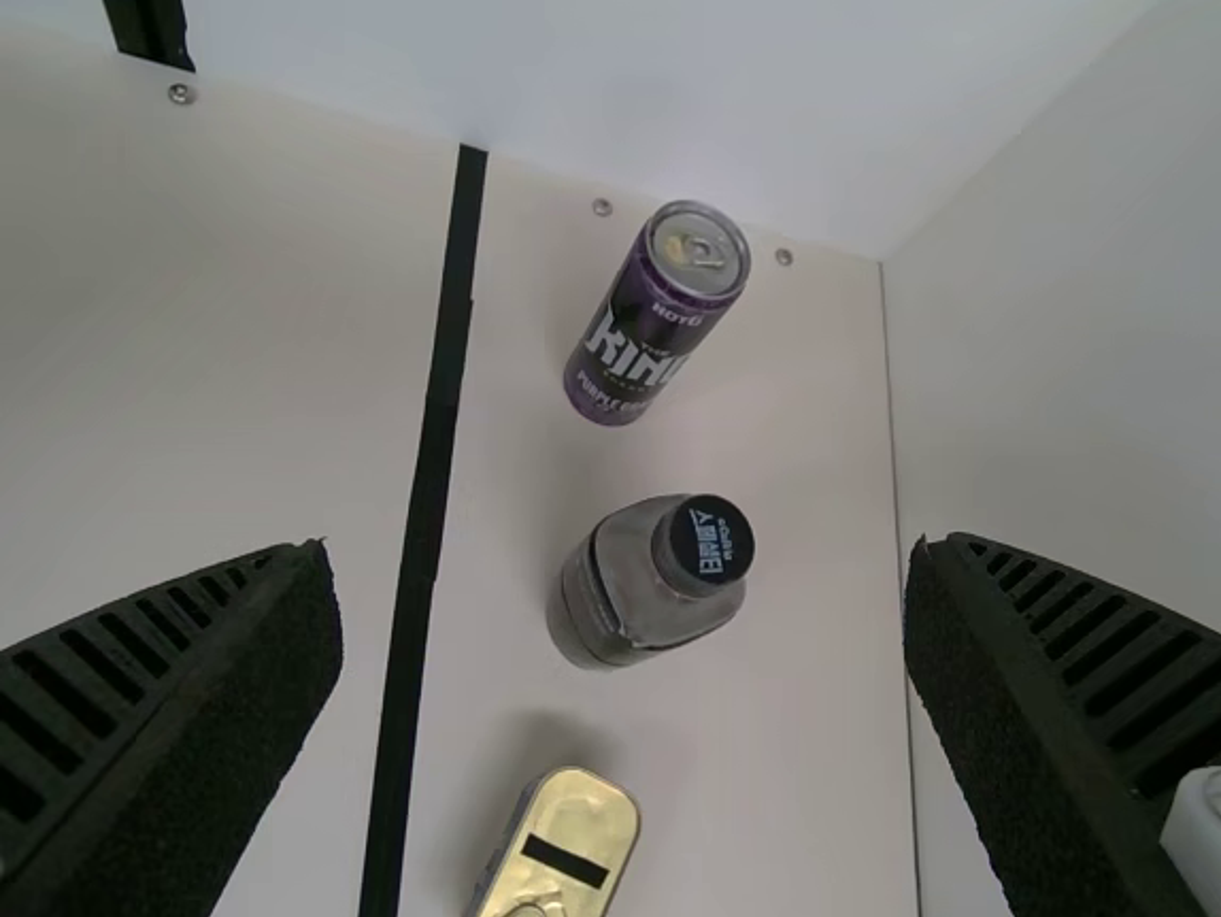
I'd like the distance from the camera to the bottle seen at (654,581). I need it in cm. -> Roughly 34.9 centimetres
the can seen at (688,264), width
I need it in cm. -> Roughly 5.2 centimetres
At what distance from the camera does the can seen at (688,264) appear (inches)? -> Roughly 15.5 inches
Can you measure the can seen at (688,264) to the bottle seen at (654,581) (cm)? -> Roughly 15.3 centimetres
